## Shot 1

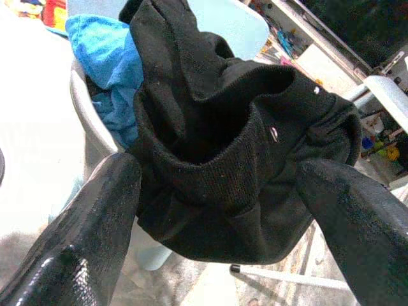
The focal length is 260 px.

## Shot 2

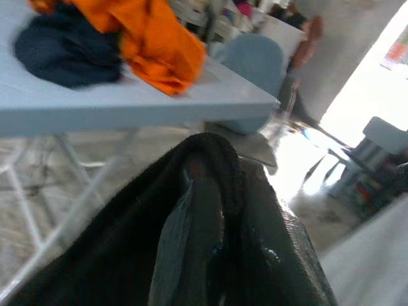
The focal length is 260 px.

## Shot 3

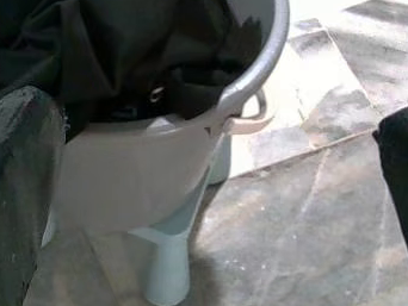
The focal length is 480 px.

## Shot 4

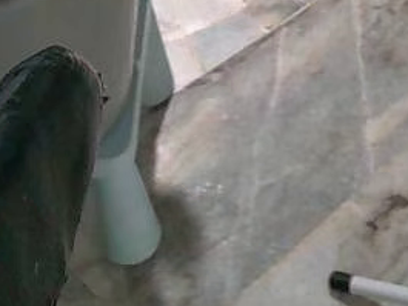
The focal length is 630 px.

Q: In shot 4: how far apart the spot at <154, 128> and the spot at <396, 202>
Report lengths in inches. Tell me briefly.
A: Estimated: 15.5 inches.
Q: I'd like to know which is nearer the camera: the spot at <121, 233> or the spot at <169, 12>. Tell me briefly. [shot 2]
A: Going with the spot at <121, 233>.
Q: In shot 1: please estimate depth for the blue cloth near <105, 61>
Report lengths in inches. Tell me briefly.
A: Estimated at 10.6 inches.
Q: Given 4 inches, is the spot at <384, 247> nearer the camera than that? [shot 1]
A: yes
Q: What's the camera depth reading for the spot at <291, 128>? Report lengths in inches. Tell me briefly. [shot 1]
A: 6.7 inches, roughly.
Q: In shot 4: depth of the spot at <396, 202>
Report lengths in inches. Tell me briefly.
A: The camera is 37.6 inches from the spot at <396, 202>.
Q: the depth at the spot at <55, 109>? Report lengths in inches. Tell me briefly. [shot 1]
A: I'd say 35.3 inches.
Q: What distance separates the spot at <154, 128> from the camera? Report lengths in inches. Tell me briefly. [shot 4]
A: Depth: 39.2 inches.
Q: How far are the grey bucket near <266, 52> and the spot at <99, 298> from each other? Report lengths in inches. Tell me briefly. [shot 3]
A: Close to 24.1 inches.
